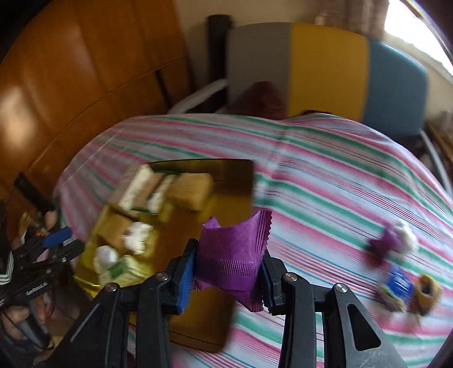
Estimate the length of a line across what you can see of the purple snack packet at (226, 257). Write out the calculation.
Real size ~ 3.6 cm
Opposite edges: (197, 254), (262, 261)
Size in pixels = sqrt((262 - 197)**2 + (261 - 254)**2) = 65 px
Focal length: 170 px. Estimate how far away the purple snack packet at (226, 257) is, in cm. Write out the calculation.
Distance = focal length * real size / size in pixels = 170 * 3.6 / 65 = 9.4 cm
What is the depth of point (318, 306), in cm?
6.0
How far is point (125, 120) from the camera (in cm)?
69.4
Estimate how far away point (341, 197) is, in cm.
26.2
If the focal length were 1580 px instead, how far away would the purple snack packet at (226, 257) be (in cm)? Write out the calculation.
Distance = focal length * real size / size in pixels = 1580 * 3.6 / 65 = 87.5 cm
